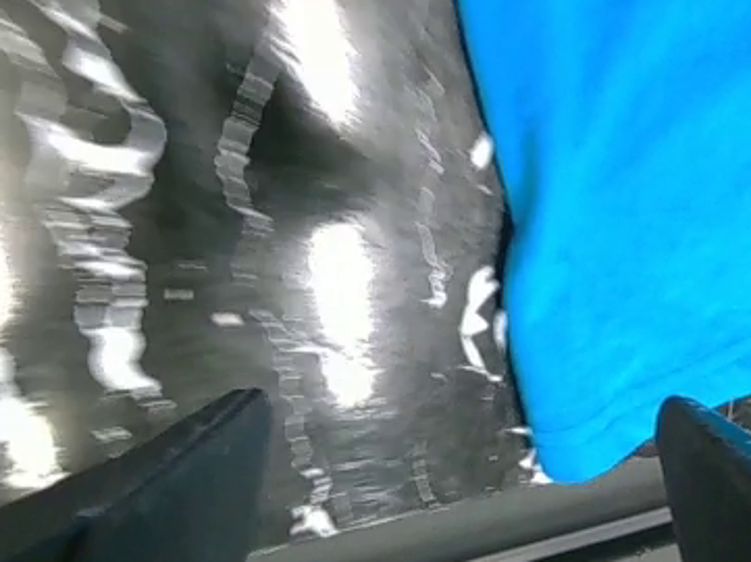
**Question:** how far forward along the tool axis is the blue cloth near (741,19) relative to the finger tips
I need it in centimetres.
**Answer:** 14.8 cm

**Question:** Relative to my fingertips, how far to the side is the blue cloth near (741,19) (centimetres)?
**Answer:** 8.3 cm to the right

